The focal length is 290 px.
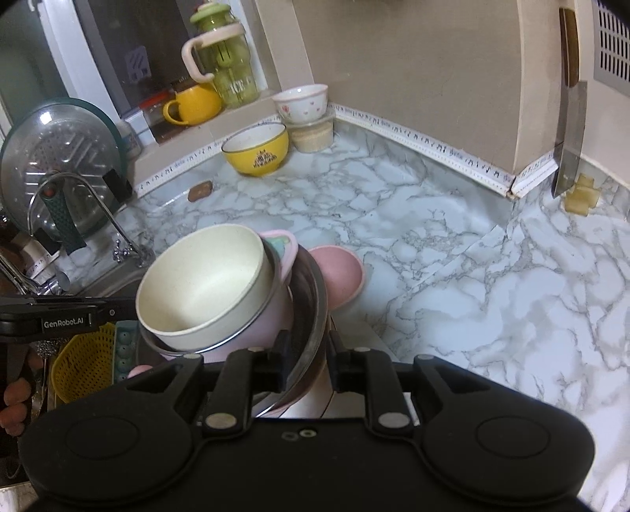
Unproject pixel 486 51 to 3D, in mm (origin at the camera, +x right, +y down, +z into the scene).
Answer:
(191, -233, 208)

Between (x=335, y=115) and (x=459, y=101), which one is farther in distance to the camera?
(x=335, y=115)

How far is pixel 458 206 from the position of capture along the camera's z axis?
376mm

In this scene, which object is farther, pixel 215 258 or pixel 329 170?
pixel 329 170

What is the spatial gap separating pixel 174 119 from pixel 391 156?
43.9cm

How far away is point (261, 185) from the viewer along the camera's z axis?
20.89 inches

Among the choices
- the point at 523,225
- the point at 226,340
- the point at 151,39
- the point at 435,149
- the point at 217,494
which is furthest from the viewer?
the point at 151,39

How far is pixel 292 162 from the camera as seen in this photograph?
57.0cm

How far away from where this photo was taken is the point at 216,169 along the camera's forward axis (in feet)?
1.953

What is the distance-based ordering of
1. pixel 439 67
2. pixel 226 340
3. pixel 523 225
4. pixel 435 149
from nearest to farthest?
1. pixel 226 340
2. pixel 439 67
3. pixel 523 225
4. pixel 435 149

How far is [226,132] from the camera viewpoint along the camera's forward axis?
57.0 centimetres

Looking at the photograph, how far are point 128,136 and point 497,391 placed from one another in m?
0.709

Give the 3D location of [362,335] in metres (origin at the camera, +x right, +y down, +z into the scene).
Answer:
(0.053, 0.068, 0.286)

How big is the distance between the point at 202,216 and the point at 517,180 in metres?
0.504

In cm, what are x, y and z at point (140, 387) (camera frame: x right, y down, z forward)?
(-4.8, 3.4, 6.8)

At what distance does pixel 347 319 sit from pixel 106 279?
0.487 m

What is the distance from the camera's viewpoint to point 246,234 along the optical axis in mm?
232

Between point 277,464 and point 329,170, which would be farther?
point 329,170

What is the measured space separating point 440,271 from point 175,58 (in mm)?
681

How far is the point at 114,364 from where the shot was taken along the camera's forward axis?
0.401m

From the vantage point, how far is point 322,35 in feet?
1.436

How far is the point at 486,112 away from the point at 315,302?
30.0 centimetres

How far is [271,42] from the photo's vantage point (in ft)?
1.585
